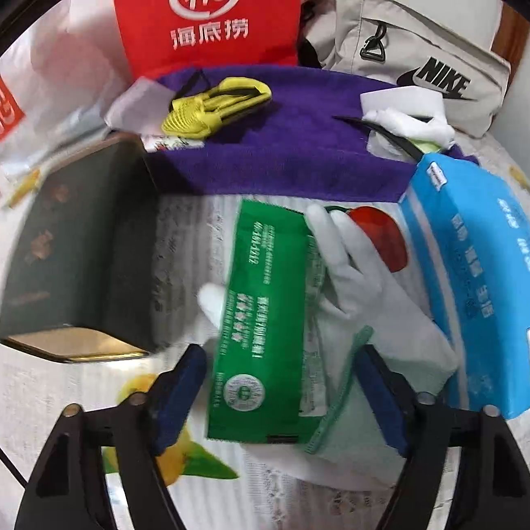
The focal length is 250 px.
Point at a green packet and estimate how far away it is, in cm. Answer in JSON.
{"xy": [268, 392], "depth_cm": 10.0}
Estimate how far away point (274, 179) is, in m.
0.15
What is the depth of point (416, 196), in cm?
14.2
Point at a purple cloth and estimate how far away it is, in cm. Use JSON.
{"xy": [290, 148], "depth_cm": 13.7}
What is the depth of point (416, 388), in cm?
10.5
